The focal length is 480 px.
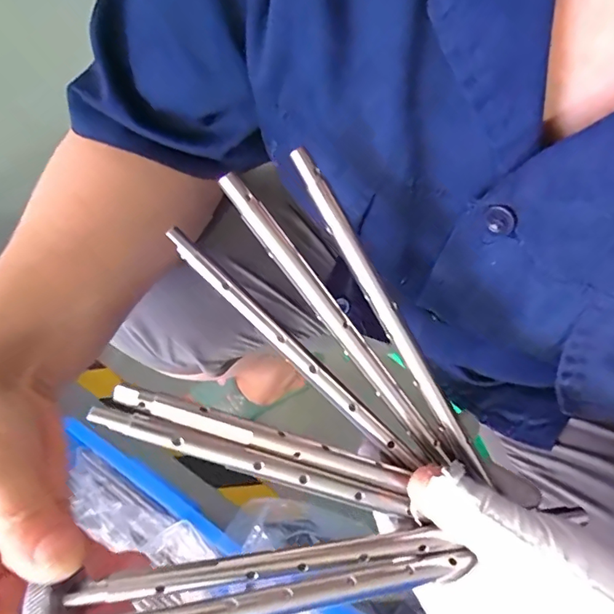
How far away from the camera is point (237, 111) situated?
25.4 centimetres

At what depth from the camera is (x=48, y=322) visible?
0.240 meters

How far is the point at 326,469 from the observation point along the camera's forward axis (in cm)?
19.3

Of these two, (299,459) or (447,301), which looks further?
(447,301)

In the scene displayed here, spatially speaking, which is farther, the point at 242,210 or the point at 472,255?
the point at 472,255

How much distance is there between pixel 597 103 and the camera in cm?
18.0

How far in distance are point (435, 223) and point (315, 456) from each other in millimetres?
119

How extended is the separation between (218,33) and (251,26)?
0.083ft

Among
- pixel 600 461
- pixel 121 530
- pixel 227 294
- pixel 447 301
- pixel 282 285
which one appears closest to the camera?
pixel 227 294

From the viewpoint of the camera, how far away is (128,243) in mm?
280

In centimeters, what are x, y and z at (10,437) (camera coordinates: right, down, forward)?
(-11.4, 5.0, 18.6)

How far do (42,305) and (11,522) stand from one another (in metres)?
0.109

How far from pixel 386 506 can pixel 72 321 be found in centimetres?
17.9

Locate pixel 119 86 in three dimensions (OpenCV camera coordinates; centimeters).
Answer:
(-10.0, -11.8, 25.8)

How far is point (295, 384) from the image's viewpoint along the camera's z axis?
0.693 meters

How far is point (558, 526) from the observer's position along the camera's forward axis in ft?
0.589

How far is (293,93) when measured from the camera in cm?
21.2

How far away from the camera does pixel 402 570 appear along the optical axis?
18.3cm

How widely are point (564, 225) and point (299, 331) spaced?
272 mm

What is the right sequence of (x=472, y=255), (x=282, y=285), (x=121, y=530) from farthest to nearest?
(x=121, y=530) → (x=282, y=285) → (x=472, y=255)

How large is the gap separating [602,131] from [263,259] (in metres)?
0.259

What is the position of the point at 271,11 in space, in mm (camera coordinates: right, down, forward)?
(-14, -118, 193)

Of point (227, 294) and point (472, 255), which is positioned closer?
point (227, 294)
